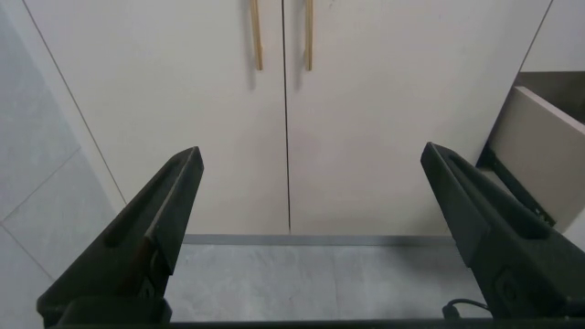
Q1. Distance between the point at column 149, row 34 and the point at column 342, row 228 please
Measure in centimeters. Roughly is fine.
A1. about 61 cm

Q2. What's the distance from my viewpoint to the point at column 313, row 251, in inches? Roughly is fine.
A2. about 34 in

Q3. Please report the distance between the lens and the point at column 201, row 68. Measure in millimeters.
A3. about 522 mm

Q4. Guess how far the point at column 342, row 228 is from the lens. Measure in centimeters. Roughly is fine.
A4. about 78 cm

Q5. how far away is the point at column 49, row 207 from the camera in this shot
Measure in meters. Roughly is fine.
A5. about 0.56 m

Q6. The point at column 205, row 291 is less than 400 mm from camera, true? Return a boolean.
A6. false

